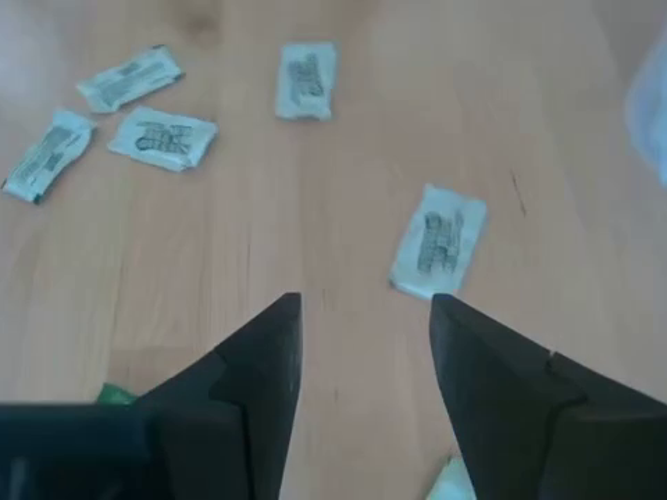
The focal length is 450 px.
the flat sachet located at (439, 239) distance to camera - 228 mm.
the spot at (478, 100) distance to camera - 263 mm.
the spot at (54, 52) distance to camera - 292 mm.
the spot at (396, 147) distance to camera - 252 mm.
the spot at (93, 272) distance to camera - 227 mm.
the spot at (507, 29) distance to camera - 285 mm.
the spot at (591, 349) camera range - 205 mm.
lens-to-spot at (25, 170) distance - 251 mm.
